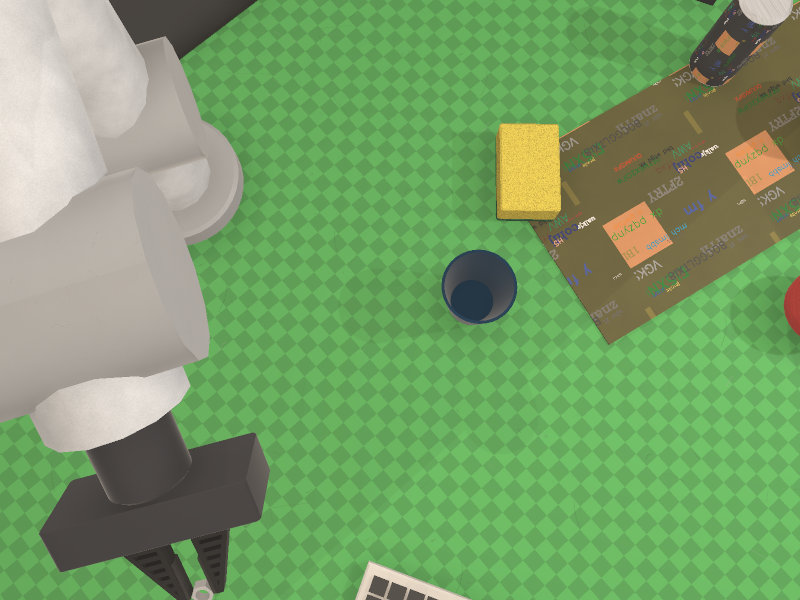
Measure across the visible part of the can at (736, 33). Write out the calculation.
True size ≈ 5.2 cm
Edges: (719, 17), (756, 50)
Apparent size = sqrt((756 - 719)^2 + (50 - 17)^2) = 50 px
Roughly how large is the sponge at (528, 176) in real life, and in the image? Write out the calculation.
True size ≈ 10.4 cm
Edges: (528, 124), (528, 220)
Apparent size = 220 - 124 = 96 px
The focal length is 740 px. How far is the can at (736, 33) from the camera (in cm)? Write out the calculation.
Distance = focal length * true size / apparent size = 740 * 5.2 / 50 = 77.0 cm
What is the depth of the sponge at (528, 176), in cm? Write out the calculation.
Distance = focal length * true size / apparent size = 740 * 10.4 / 96 = 80.2 cm
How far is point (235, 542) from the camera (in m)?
0.752
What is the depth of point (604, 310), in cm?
79.7
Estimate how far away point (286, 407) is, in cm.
77.8
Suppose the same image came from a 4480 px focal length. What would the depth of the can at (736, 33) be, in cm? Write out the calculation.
Distance = focal length * true size / apparent size = 4480 * 5.2 / 50 = 465.9 cm
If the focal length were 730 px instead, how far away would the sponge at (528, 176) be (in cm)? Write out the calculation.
Distance = focal length * true size / apparent size = 730 * 10.4 / 96 = 79.1 cm
